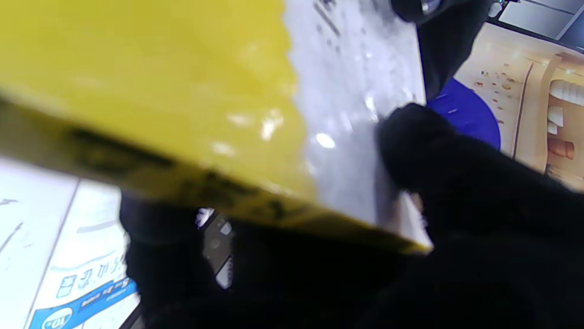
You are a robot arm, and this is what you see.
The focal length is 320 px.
Report the depth value at the point at (x=42, y=193).

24.0 cm.

From the camera, how far is the point at (x=527, y=53)?

64.8 cm.

Compute the norm of the vector from the point at (x=527, y=53) to the point at (x=78, y=301).

85.6 cm.

How far away from the viewer does the point at (x=541, y=64) sit?

63.3 cm.

Tell me the distance from the viewpoint to the point at (x=71, y=224).

27.7 cm.

